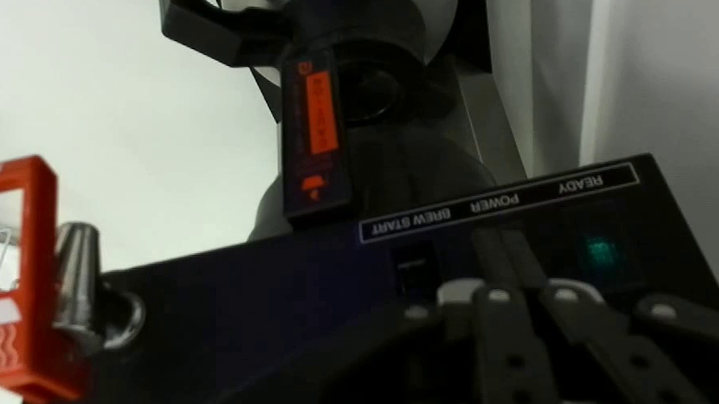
Query: In this picture, how far from the camera is the panel @ (270,309)?
Result: 0.192 metres.
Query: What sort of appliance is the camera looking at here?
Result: It looks like a coffee brewer with a dark control panel, seen upside down.
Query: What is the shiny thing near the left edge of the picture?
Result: A silver metal spout or tap
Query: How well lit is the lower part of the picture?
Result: Very dark, with little detail visible
